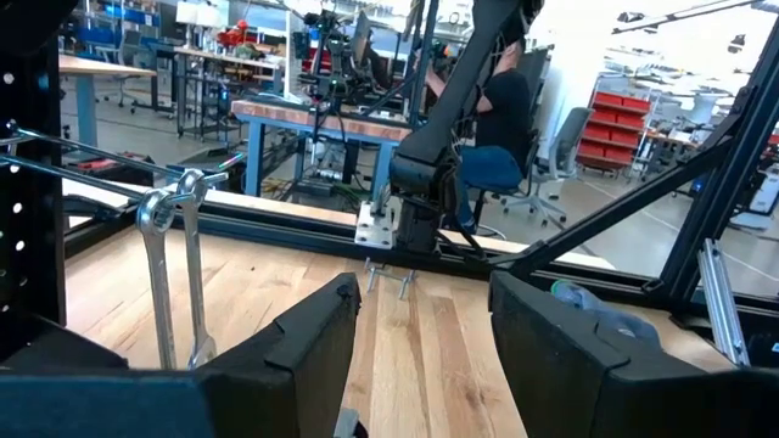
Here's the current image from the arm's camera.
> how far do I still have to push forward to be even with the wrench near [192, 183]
0.108 metres
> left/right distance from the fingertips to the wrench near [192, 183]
0.117 metres left
